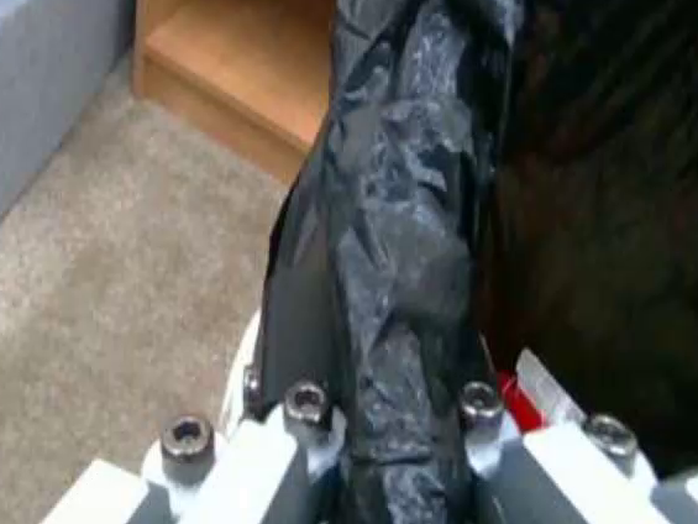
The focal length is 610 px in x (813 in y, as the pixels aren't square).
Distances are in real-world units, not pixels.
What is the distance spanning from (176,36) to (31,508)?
45.5cm

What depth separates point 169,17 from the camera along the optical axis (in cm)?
74.5

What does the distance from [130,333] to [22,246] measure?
13.5cm

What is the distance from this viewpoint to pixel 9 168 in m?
0.57

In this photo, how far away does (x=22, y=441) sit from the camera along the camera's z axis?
48.4cm

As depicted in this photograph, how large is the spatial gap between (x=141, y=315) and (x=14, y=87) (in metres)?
0.20

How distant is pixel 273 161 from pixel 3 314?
0.33 meters

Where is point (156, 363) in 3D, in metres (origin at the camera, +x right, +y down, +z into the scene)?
(-0.187, 0.074, 0.572)

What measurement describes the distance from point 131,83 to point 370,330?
744 millimetres

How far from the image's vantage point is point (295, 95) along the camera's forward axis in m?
0.75

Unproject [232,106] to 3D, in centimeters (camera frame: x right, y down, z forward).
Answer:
(-14.0, -14.1, 71.8)

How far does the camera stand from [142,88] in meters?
0.76

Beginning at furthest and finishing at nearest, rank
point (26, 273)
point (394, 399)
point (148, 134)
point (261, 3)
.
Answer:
point (261, 3), point (148, 134), point (26, 273), point (394, 399)

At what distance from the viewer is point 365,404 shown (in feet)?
0.33

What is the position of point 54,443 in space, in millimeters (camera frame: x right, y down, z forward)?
(-251, 116, 494)

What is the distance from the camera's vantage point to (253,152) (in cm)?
74.5

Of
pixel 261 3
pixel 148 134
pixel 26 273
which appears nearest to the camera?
pixel 26 273

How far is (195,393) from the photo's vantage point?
0.57 meters

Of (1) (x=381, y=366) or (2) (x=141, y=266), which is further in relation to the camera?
(2) (x=141, y=266)

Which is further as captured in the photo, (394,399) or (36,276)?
(36,276)

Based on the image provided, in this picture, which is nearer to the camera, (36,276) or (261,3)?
(36,276)

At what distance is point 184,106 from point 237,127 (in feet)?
0.25

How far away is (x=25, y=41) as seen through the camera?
53.9cm
